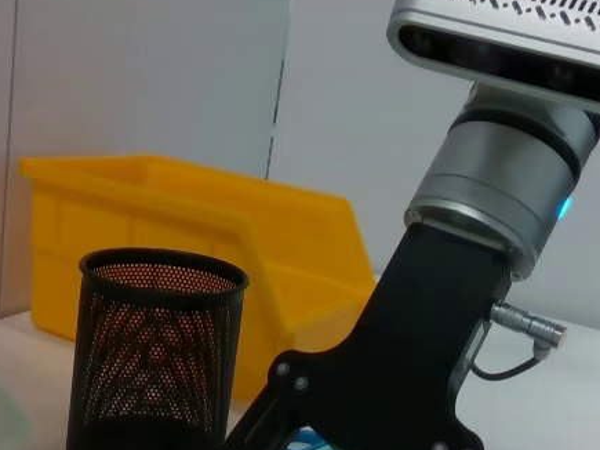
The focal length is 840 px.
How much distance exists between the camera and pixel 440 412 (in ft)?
0.918

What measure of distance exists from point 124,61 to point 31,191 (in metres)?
0.140

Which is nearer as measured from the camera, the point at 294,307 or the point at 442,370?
the point at 442,370

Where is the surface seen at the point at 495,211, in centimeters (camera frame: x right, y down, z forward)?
(6.8, -0.4, 29.3)

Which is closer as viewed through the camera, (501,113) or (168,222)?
(501,113)

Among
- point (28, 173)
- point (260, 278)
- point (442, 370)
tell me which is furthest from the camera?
point (28, 173)

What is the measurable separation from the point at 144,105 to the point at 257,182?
0.150 meters

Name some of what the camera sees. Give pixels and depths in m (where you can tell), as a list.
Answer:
- yellow bin [193, 224]: 0.511 m
- black mesh pen holder [157, 369]

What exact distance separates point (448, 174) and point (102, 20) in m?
0.431

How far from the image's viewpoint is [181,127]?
2.583 ft

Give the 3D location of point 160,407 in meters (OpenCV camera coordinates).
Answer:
(-0.065, 0.086, 0.390)

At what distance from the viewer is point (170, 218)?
52.0 centimetres

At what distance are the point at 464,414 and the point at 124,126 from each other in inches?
14.25

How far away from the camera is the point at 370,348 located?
0.293 m

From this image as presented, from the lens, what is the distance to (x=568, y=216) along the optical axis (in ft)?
2.806

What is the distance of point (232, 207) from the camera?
648mm

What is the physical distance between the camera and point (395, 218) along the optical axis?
0.921m

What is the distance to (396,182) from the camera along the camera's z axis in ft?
3.003
